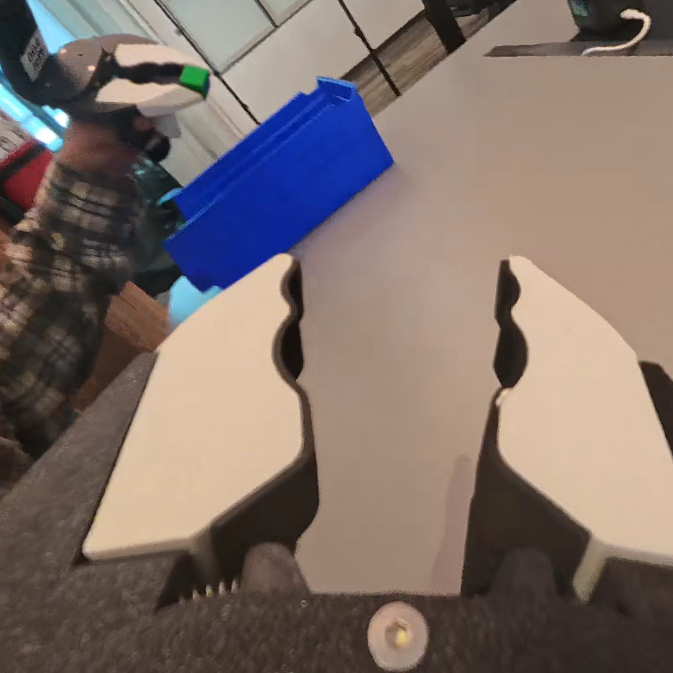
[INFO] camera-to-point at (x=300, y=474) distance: 7 centimeters
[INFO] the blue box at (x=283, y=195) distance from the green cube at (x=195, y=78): 15 centimeters
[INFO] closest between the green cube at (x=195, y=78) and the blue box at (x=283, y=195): The green cube
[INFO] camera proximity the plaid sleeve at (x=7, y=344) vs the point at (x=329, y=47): The plaid sleeve at (x=7, y=344)
